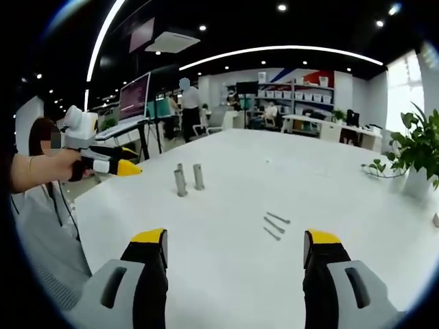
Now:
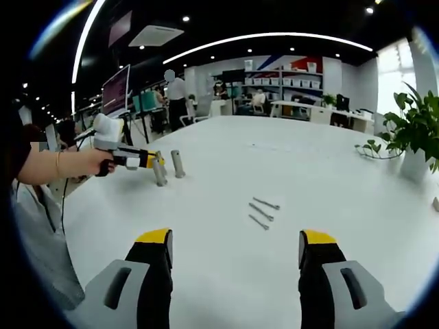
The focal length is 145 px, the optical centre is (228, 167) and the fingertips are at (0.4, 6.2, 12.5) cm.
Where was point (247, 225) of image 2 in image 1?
[260, 236]
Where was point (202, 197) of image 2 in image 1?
[221, 209]
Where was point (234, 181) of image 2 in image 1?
[249, 196]
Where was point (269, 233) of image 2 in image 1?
[280, 244]
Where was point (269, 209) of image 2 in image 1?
[281, 223]
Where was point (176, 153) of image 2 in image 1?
[198, 167]
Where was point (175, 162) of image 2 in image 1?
[197, 175]
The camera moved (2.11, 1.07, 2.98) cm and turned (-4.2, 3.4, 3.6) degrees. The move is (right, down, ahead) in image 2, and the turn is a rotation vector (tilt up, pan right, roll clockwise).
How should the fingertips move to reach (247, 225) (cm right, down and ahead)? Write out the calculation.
In image 1: (260, 236)
Lens distortion: small
With the camera's turn undone = (260, 236) rotated by (4.2, -3.4, -3.6) degrees = (254, 221)
Shift in x = 254 - 247 = 7 px, too small to triangulate
Estimated depth ≈ 20.2 cm
Right of the camera ≈ 2.7 cm
Down from the camera ≈ 8.6 cm
Offset = (right, down, depth) - fingertips = (2.7, 8.6, 20.2) - (0.4, 6.2, 12.5) = (2.3, 2.4, 7.7) cm
Between the fingers? no
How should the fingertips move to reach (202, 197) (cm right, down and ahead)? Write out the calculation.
In image 1: (221, 209)
Lens distortion: small
With the camera's turn undone = (221, 209) rotated by (4.2, -3.4, -3.6) degrees = (215, 198)
Shift in x = 215 - 202 = 13 px
Pixels from centre = 215 - 228 = -13 px
Depth = (focal length × move right - pixels from centre × move ahead) / shift = (145 × 2.11 - (-13) × 2.98) / 13 = (305.95 - (-38.74)) / 13 = 344.69 / 13 = 26.5 cm
Right of the camera ≈ -4.9 cm
Down from the camera ≈ 5.7 cm
Offset = (right, down, depth) - fingertips = (-4.9, 5.7, 26.5) - (0.4, 6.2, 12.5) = (-5.3, -0.5, 14.0) cm
Between the fingers? no
